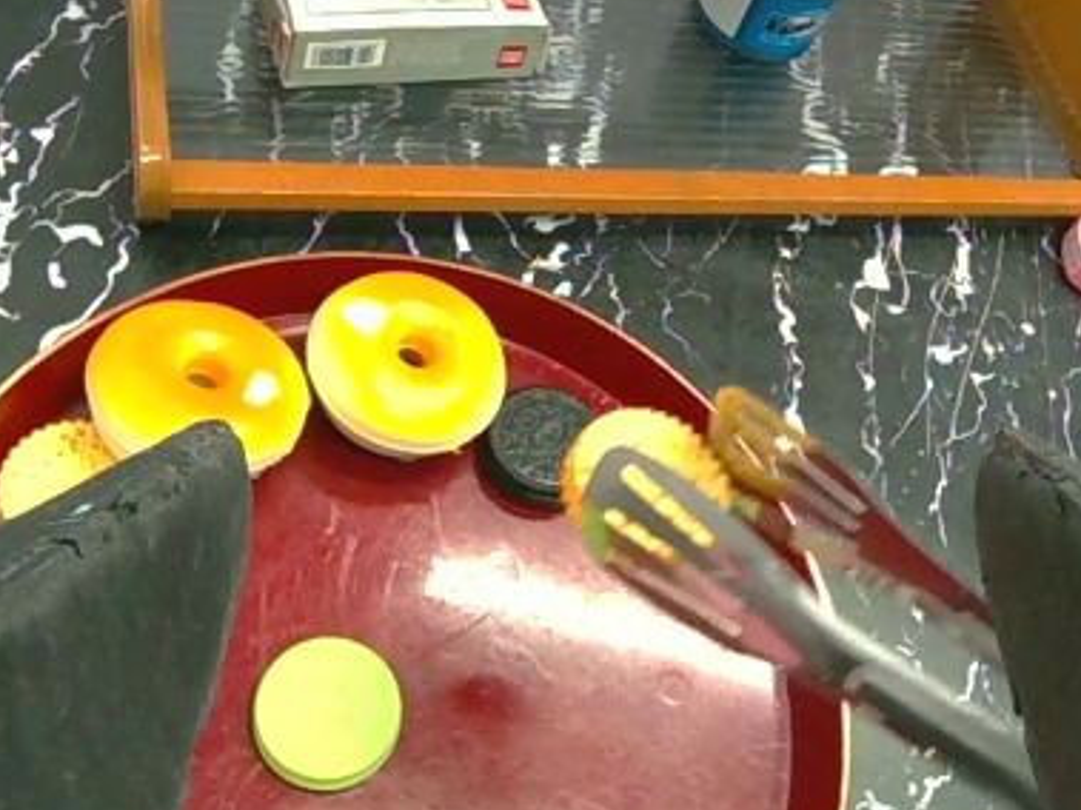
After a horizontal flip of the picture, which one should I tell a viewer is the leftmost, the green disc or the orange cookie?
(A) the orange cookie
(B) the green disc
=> (A)
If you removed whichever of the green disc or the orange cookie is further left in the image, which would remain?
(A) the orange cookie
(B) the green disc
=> (A)
